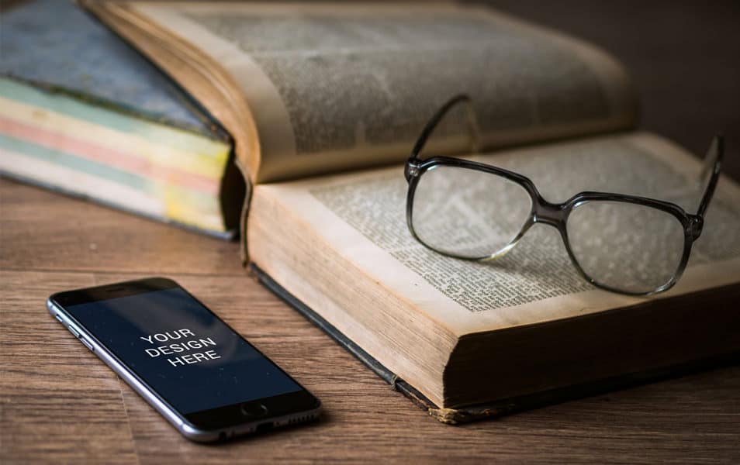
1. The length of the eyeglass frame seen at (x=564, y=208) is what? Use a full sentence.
From one end to the other, the eyeglass frame seen at (x=564, y=208) is roughly 141 millimetres.
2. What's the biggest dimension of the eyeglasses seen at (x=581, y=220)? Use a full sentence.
The span of the eyeglasses seen at (x=581, y=220) along its longest direction is 140 millimetres.
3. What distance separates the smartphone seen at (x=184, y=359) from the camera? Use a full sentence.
Looking through the camera, the smartphone seen at (x=184, y=359) is about 604 millimetres away.
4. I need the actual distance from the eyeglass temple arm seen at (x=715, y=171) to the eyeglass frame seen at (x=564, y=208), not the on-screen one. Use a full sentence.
The actual distance between the eyeglass temple arm seen at (x=715, y=171) and the eyeglass frame seen at (x=564, y=208) is close to 99 millimetres.
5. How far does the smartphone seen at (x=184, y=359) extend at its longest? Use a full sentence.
The longest visible dimension of the smartphone seen at (x=184, y=359) is 118 millimetres.
